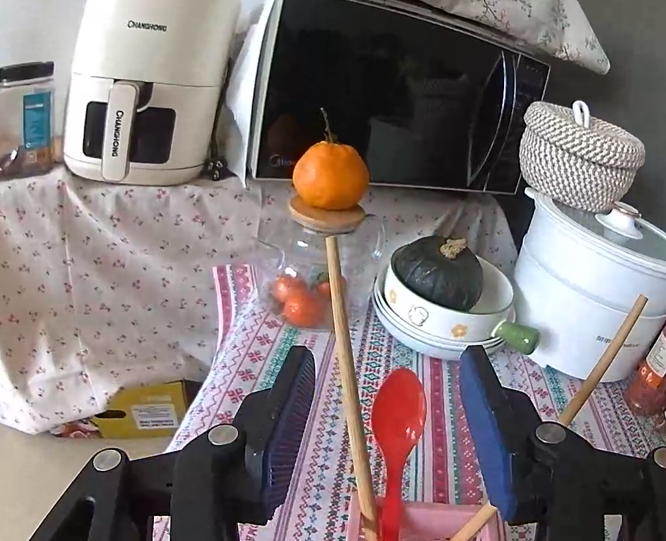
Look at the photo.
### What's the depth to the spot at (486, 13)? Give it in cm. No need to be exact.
Approximately 46 cm.

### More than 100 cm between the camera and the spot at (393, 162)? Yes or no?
no

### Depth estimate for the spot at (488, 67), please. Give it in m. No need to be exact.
About 0.53 m.

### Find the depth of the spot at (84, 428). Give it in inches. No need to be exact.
It's roughly 22 in from the lens.

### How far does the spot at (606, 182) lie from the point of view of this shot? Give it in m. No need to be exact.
It's about 0.40 m away.

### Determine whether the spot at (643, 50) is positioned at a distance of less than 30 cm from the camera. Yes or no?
no

